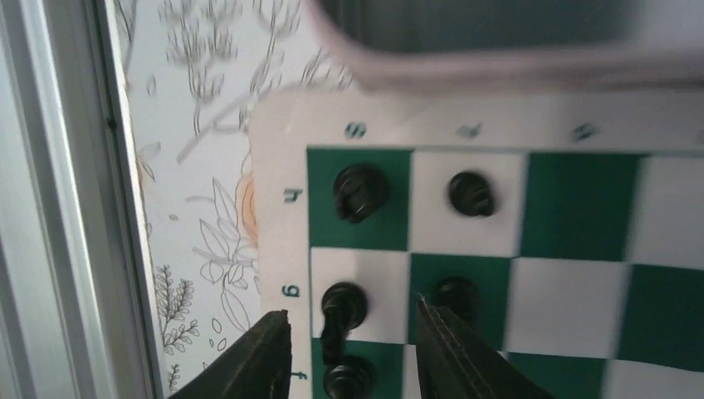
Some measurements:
How far does the spot at (380, 105) lie from the point of view of this shot? -> 120 mm
What depth does the camera see the spot at (149, 55) at? -> 128 mm
Estimate depth: the spot at (42, 218). -> 142 mm
Estimate the distance between the camera and the spot at (592, 247). -> 120 mm
In this image, is the spot at (437, 208) over 300 mm away from the camera? -> No
depth from camera for the spot at (494, 222) -> 123 mm
So is the spot at (496, 268) further from the camera than 210 mm, would you say? -> No
